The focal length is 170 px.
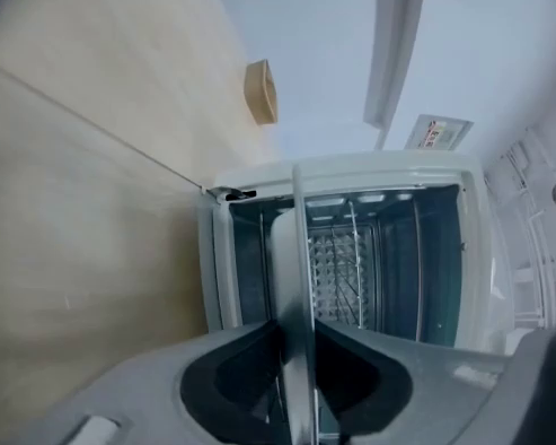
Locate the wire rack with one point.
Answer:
(353,246)

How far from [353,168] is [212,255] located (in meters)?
0.126

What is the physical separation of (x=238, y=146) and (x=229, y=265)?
0.211 m

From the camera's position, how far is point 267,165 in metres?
0.137

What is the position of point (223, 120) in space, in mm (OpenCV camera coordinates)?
(-79, -147, 226)

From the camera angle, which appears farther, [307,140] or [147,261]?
[307,140]

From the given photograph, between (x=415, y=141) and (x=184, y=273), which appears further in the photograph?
(x=415, y=141)

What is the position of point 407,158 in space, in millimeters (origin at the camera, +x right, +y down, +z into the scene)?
(103, -54, 112)

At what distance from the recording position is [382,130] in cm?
112.1

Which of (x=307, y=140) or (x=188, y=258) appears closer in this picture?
(x=188, y=258)

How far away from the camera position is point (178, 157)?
14.0 centimetres

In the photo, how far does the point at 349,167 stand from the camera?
123 mm

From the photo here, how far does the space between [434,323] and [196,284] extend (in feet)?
0.816

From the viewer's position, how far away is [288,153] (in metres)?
1.526

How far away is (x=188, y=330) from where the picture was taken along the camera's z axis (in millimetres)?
116

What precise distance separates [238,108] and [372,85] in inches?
46.16

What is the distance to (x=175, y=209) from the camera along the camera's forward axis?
0.131 metres

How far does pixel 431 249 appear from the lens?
0.141 metres
